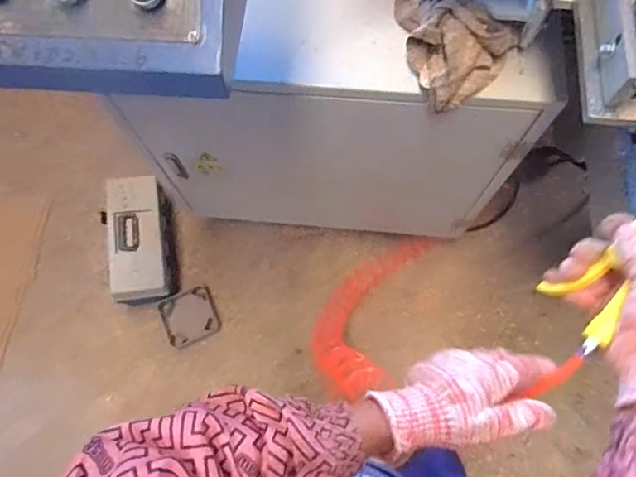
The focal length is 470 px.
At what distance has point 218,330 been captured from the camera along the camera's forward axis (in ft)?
4.370

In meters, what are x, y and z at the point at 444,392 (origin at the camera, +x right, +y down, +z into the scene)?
(0.104, 0.127, 0.384)

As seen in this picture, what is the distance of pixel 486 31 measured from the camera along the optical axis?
71.2cm

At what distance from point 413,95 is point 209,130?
0.561m

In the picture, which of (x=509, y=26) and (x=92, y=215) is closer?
(x=509, y=26)

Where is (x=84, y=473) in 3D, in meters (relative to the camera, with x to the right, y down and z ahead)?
(-0.155, 0.156, 0.308)

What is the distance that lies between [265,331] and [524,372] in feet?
3.259

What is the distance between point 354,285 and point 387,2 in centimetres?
75.0

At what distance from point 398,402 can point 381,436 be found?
0.031m

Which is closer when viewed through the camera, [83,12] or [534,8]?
[83,12]

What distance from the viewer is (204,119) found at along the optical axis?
109.2 centimetres

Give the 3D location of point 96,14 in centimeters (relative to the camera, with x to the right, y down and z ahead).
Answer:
(-19.1, -19.3, 39.9)

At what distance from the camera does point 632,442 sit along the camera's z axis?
0.338 meters

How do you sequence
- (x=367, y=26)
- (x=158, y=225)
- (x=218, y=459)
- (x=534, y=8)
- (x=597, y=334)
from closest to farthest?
(x=218, y=459), (x=597, y=334), (x=534, y=8), (x=367, y=26), (x=158, y=225)

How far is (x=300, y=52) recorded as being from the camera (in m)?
0.766

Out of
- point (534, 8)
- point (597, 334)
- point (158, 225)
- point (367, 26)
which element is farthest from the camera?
point (158, 225)

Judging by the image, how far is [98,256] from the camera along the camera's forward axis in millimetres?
1405

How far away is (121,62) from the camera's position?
0.395 meters

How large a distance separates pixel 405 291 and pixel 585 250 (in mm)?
953

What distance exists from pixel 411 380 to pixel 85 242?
4.145 feet

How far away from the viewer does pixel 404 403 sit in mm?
386

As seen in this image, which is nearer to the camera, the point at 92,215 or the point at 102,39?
the point at 102,39

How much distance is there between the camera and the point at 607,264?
423mm
